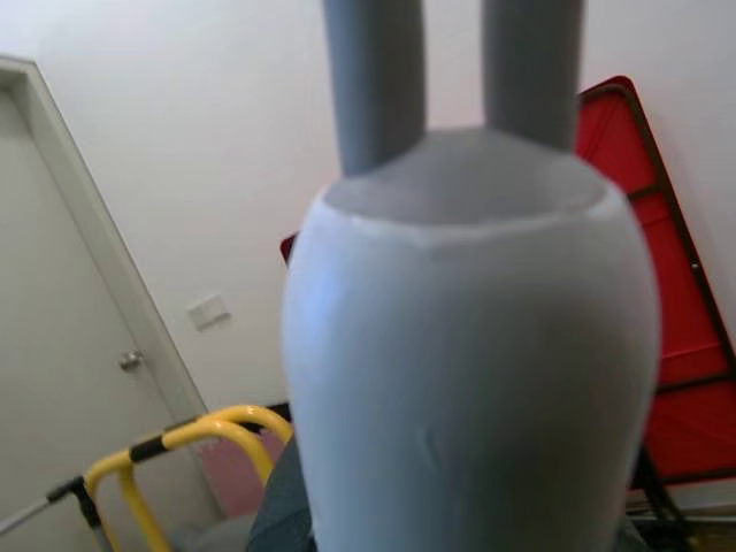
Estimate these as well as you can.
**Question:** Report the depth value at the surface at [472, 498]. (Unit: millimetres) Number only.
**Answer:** 73

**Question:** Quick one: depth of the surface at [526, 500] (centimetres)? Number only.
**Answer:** 8

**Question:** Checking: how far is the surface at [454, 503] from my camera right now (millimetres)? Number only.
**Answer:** 74

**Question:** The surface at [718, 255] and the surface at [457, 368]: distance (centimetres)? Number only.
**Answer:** 98

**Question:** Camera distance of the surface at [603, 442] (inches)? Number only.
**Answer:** 3

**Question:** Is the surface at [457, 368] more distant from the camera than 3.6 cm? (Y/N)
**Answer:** Y

